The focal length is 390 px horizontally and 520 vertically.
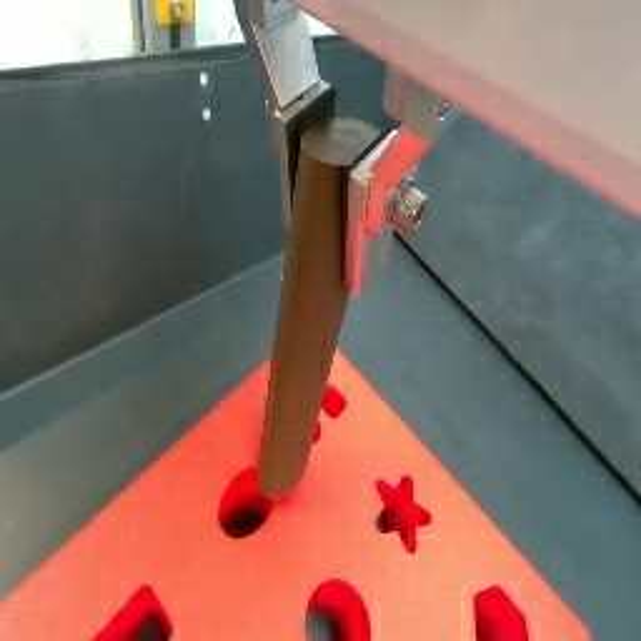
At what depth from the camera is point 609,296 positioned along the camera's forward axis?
1.197 ft

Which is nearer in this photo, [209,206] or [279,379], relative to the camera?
[279,379]

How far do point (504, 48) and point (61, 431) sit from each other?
0.984 feet

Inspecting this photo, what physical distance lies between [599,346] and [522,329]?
0.217ft

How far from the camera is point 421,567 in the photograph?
0.223 meters

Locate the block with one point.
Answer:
(148, 539)

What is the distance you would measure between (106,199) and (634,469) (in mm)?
465

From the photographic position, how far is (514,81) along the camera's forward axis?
0.066 meters

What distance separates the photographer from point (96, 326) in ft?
0.974

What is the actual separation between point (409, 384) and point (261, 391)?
0.156 metres

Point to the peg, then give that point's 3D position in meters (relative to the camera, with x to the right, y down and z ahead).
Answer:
[306, 314], at (-0.002, -0.002, 0.149)

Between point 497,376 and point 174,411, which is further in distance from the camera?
point 497,376

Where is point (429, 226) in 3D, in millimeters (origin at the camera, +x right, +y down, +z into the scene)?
(133, -81, 449)

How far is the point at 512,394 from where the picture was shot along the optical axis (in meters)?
0.380

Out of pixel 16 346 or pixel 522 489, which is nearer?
pixel 16 346

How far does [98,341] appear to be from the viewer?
302 millimetres

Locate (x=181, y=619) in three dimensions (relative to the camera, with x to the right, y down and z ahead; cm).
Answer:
(-6.3, 10.7, 18.5)

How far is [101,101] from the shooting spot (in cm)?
25.0

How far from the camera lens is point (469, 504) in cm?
25.0
